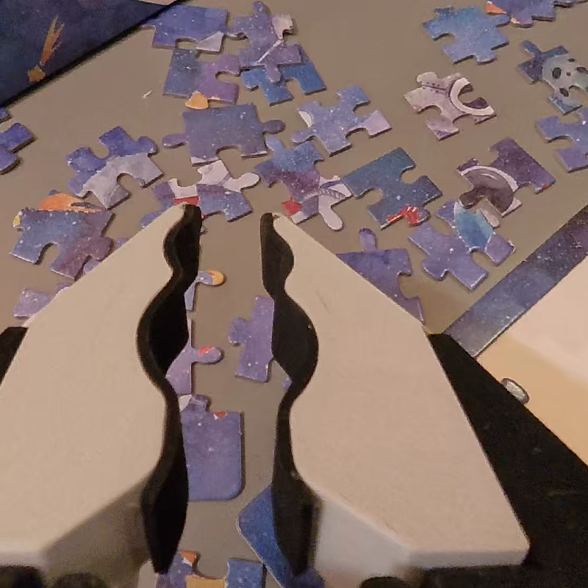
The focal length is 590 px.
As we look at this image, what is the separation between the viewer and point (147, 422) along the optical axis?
3.08 inches

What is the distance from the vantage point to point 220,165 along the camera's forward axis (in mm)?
236

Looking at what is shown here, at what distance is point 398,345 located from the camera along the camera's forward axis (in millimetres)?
96

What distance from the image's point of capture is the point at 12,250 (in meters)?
0.209

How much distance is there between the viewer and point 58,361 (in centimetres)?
8.6

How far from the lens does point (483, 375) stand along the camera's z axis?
0.300ft
